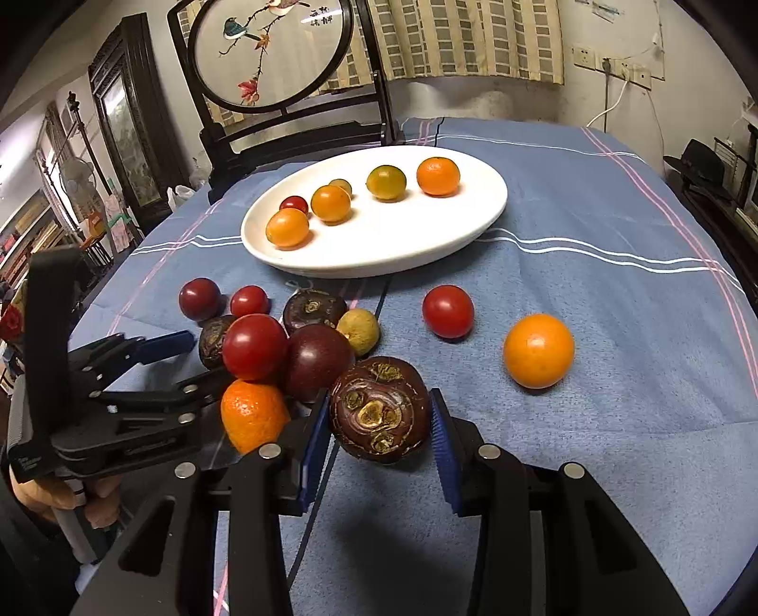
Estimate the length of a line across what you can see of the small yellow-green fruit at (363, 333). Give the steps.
Real size ≈ 2.6 cm
Endpoints: (346, 311), (374, 347)
Apparent size = √((374 - 346)² + (347 - 311)²) = 46 px
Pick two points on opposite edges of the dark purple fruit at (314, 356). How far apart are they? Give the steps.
Real size ≈ 3.9 cm
Endpoints: (284, 387), (339, 332)
Apparent size = √((339 - 284)² + (387 - 332)²) = 78 px
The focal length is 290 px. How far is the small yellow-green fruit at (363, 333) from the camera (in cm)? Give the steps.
Depth = focal length · real size / apparent size = 290 · 2.6 / 46 = 16.4 cm
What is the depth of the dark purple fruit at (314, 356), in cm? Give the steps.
Depth = focal length · real size / apparent size = 290 · 3.9 / 78 = 14.5 cm
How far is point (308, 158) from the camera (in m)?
0.474
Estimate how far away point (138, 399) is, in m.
0.109
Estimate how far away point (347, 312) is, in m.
0.172
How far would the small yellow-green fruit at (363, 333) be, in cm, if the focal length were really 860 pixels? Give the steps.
Depth = focal length · real size / apparent size = 860 · 2.6 / 46 = 48.6 cm
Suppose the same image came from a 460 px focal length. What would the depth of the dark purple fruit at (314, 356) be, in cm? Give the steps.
Depth = focal length · real size / apparent size = 460 · 3.9 / 78 = 23.0 cm
